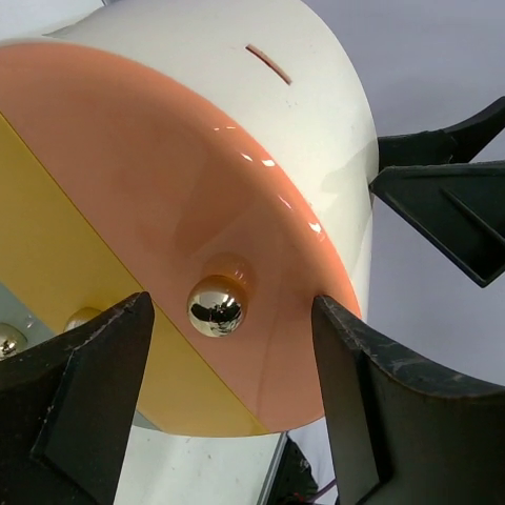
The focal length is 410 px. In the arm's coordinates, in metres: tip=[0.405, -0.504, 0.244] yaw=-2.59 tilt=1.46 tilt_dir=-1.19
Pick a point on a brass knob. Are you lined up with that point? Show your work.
Brass knob: at (216, 305)
Spot straight below the gripper: (229, 302)
Gap right in the picture ≈ -0.005 m
Gap up in the picture ≈ -0.002 m
Picture right, in the arm's axes = (cos(yaw), sin(yaw)) = (cos(-2.59), sin(-2.59)) = (-0.852, -0.524)
Picture up, in the arm's axes = (-sin(yaw), cos(yaw)) = (0.524, -0.852)
Move = gap right × picture right + gap up × picture up = -0.005 × (-0.852, -0.524) + (-0.002) × (0.524, -0.852) = (0.003, 0.004) m
New position = tip + move = (0.405, -0.504) + (0.003, 0.004) = (0.408, -0.500) m
Length of the move = √(0.003² + 0.004²) = 0.005 m
Lined up (within 0.02 m)? 0.005 < 0.02, so yes
